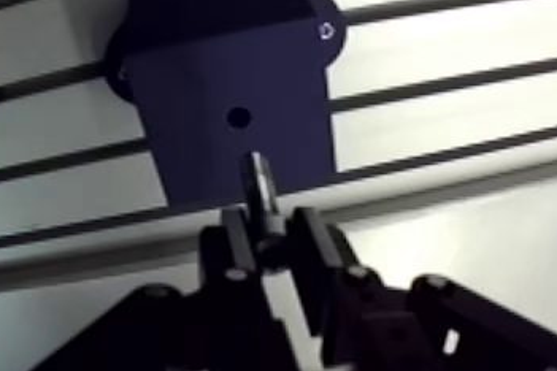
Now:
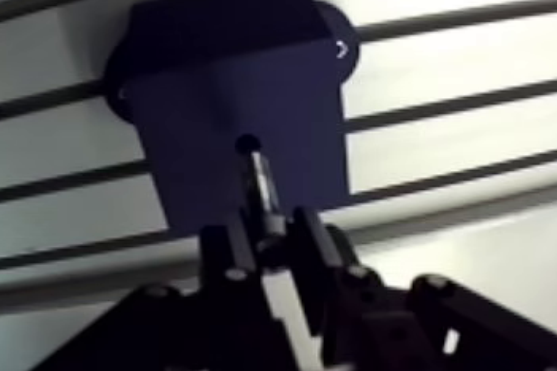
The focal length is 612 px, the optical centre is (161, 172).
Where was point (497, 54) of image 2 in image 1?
[479, 37]
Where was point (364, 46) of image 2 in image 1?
[351, 29]
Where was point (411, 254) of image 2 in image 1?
[398, 231]
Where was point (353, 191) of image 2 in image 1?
[340, 169]
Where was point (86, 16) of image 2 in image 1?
[87, 1]
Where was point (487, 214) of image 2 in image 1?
[474, 192]
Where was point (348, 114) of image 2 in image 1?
[333, 96]
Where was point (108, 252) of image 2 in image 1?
[109, 229]
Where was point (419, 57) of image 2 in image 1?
[404, 39]
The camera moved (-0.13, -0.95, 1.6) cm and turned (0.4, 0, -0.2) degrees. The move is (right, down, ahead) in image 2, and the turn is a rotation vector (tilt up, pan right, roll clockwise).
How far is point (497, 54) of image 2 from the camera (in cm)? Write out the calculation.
Same point in image 1: (479, 37)
Lens distortion: too large to triangulate
Estimated depth ≈ 27.2 cm
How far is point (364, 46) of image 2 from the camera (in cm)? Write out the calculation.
Same point in image 1: (351, 29)
Lens distortion: too large to triangulate
Estimated depth ≈ 27.2 cm
